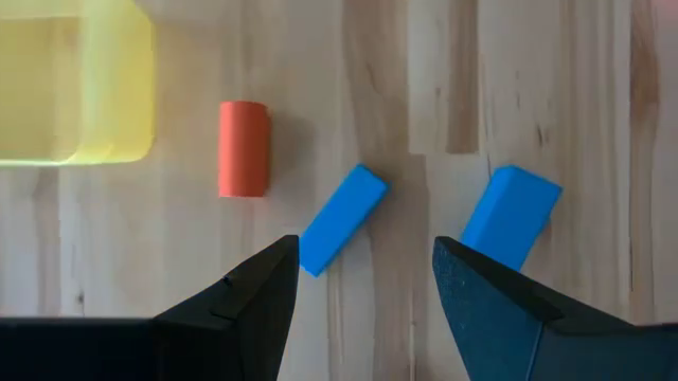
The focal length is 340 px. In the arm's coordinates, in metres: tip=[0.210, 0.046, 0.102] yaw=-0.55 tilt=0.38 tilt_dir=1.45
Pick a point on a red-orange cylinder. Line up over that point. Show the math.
Red-orange cylinder: at (246, 121)
Spot straight below the gripper: (387, 222)
Gap right in the picture ≈ -0.084 m
Gap up in the picture ≈ 0.063 m
Picture right, in the arm's axes = (cos(yaw), sin(yaw)) = (cos(-0.55), sin(-0.55)) = (0.853, -0.523)
Picture up, in the arm's axes = (-sin(yaw), cos(yaw)) = (0.523, 0.853)
Move = gap right * picture right + gap up * picture up = -0.084 * (0.853, -0.523) + 0.063 * (0.523, 0.853) = (-0.039, 0.098) m
Target = tip + move = (0.210, 0.046) + (-0.039, 0.098) = (0.171, 0.144) m
Length of the move = sqrt((-0.039)^2 + 0.098^2) = 0.105 m
Lined up before moving (within 0.02 m)? 0.105 >= 0.02, so no
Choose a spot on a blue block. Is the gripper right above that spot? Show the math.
Blue block: at (361, 191)
Spot straight below the gripper: (387, 222)
Gap right in the picture ≈ -0.015 m
Gap up in the picture ≈ 0.020 m
Picture right, in the arm's axes = (cos(yaw), sin(yaw)) = (cos(-0.55), sin(-0.55)) = (0.853, -0.523)
Picture up, in the arm's axes = (-sin(yaw), cos(yaw)) = (0.523, 0.853)
Move = gap right * picture right + gap up * picture up = -0.015 * (0.853, -0.523) + 0.020 * (0.523, 0.853) = (-0.002, 0.025) m
Target = tip + move = (0.210, 0.046) + (-0.002, 0.025) = (0.208, 0.071) m
Length of the move = sqrt((-0.002)^2 + 0.025^2) = 0.025 m
Lined up (within 0.02 m)? 0.025 >= 0.02, so no
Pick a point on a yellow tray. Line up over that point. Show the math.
Yellow tray: at (76, 42)
Spot straight below the gripper: (387, 222)
Gap right in the picture ≈ -0.228 m
Gap up in the picture ≈ 0.132 m
Picture right, in the arm's axes = (cos(yaw), sin(yaw)) = (cos(-0.55), sin(-0.55)) = (0.853, -0.523)
Picture up, in the arm's axes = (-sin(yaw), cos(yaw)) = (0.523, 0.853)
Move = gap right * picture right + gap up * picture up = -0.228 * (0.853, -0.523) + 0.132 * (0.523, 0.853) = (-0.125, 0.232) m
Target = tip + move = (0.210, 0.046) + (-0.125, 0.232) = (0.085, 0.278) m
Length of the move = sqrt((-0.125)^2 + 0.232^2) = 0.264 m
Lined up before moving (within 0.02 m)? 0.264 >= 0.02, so no
